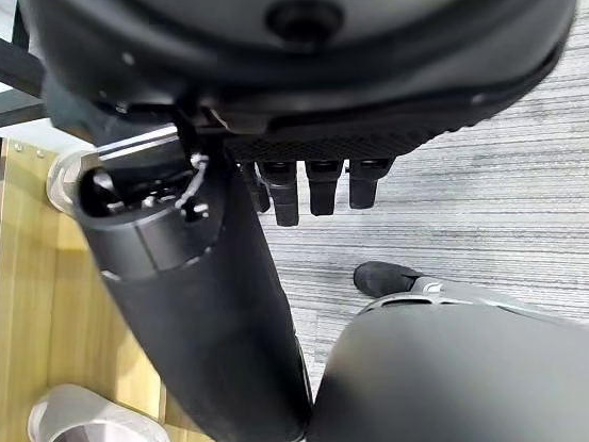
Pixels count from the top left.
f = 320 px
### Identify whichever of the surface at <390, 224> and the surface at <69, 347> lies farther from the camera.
the surface at <390, 224>

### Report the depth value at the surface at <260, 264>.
64 millimetres

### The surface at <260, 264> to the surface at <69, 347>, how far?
477 millimetres

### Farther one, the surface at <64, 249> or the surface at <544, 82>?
the surface at <544, 82>

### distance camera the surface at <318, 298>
581 millimetres

